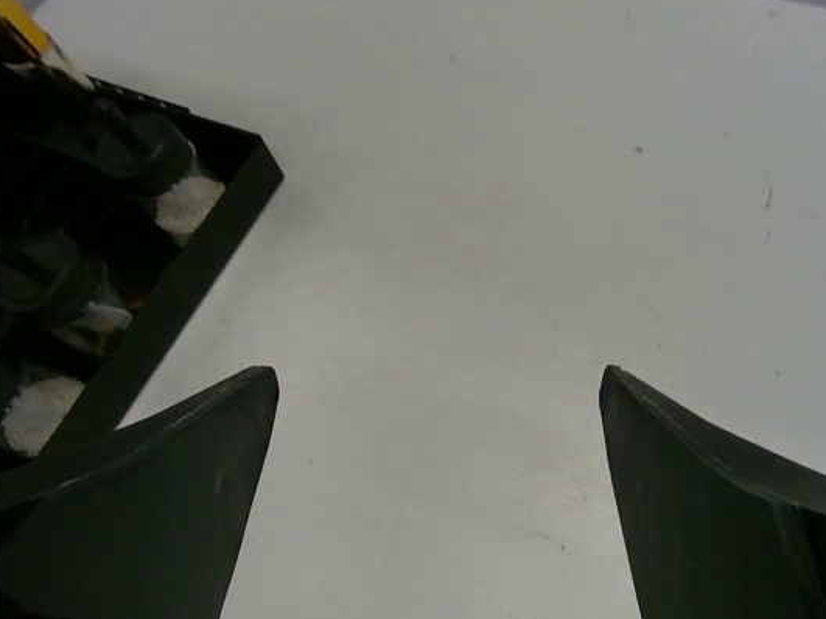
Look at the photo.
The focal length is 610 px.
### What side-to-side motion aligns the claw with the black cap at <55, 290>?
left 26.3 centimetres

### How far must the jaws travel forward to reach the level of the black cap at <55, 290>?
18.0 centimetres

